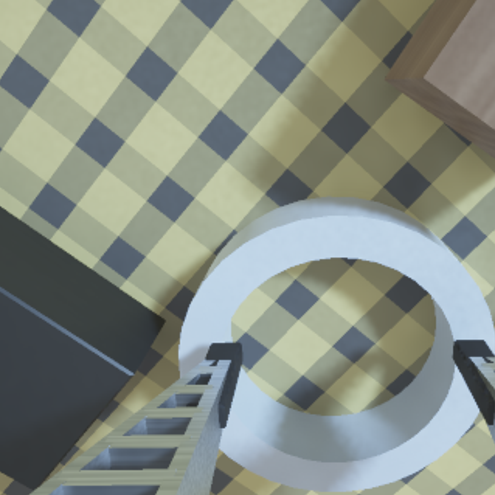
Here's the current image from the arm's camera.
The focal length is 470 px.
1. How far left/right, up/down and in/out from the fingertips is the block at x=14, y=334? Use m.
0.096 m to the left, 0.009 m up and 0.006 m back.
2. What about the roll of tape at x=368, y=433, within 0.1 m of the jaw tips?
Yes.
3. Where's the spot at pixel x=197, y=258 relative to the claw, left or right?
Left.
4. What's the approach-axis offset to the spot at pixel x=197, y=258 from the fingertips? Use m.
0.029 m.
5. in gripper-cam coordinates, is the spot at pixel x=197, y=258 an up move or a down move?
Up.
